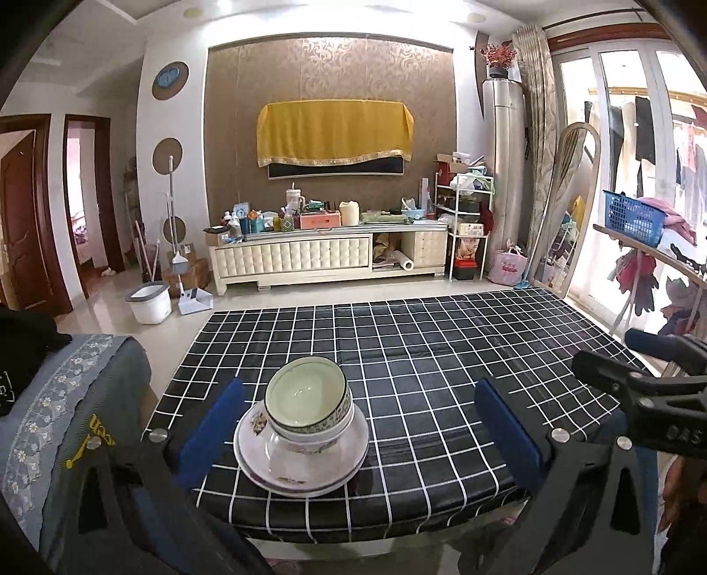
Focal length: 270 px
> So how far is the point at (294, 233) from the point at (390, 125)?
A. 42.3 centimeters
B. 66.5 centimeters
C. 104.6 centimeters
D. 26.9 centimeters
C. 104.6 centimeters
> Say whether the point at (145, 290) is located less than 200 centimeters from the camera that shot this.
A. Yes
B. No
A. Yes
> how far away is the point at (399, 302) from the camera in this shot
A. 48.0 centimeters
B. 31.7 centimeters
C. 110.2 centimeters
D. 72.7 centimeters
D. 72.7 centimeters
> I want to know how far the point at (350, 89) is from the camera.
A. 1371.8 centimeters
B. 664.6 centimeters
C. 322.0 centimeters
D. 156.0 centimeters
D. 156.0 centimeters
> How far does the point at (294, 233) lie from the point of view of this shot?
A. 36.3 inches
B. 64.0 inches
B. 64.0 inches
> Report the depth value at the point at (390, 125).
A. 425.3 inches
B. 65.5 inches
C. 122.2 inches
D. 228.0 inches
B. 65.5 inches
